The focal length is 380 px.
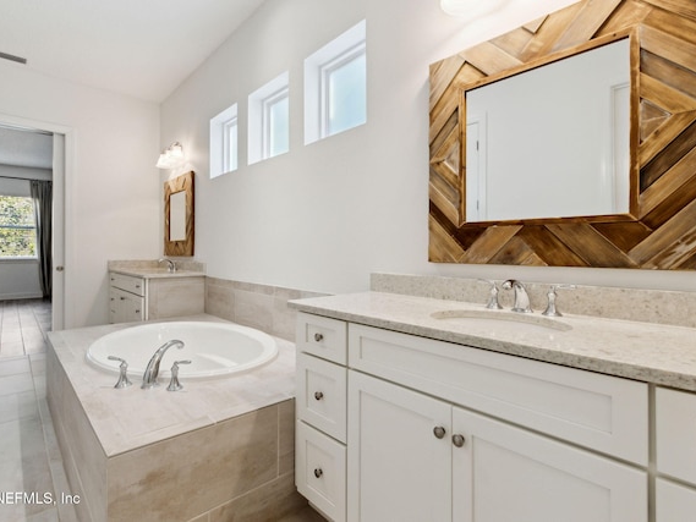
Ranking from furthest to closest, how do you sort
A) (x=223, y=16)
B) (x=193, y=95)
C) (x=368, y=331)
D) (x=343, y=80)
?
(x=193, y=95) → (x=223, y=16) → (x=343, y=80) → (x=368, y=331)

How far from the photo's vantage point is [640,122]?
3.51 feet

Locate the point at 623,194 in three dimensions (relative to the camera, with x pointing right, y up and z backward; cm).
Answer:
(79, 19, -111)

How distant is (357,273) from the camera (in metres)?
1.92

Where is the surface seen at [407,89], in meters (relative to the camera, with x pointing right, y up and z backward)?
(0.26, 0.76, -1.68)

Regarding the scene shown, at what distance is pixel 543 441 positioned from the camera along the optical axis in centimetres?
79

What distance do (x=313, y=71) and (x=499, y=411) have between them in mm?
2093

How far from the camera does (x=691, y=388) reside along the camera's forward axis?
2.03 feet

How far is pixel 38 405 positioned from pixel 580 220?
3229 millimetres

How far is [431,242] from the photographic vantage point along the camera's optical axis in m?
1.57

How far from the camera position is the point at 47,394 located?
2549 mm

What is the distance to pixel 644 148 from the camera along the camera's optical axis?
106cm

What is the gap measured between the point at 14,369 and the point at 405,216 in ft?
11.7

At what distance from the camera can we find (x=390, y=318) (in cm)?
111

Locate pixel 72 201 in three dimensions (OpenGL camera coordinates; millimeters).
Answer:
(-2669, 580, -3569)

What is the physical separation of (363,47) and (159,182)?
302 cm

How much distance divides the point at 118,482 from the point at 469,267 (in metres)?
1.36

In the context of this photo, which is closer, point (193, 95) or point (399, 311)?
point (399, 311)

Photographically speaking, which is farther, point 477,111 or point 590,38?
point 477,111

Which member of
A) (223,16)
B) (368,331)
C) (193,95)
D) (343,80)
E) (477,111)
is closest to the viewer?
(368,331)

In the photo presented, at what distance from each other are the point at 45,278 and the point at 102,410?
770cm

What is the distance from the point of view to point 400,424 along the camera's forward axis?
106 cm

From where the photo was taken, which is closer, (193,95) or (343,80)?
(343,80)
